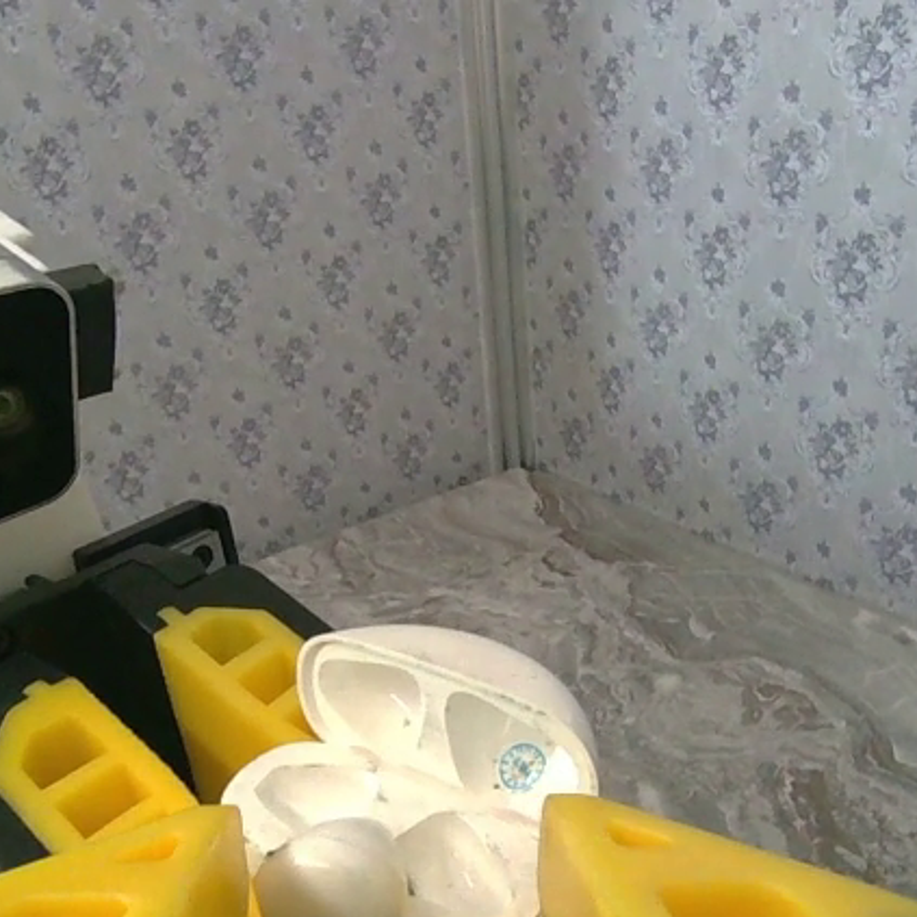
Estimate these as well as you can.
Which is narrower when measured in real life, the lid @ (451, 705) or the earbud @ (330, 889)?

earbud

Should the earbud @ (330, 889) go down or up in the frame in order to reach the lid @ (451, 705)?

up

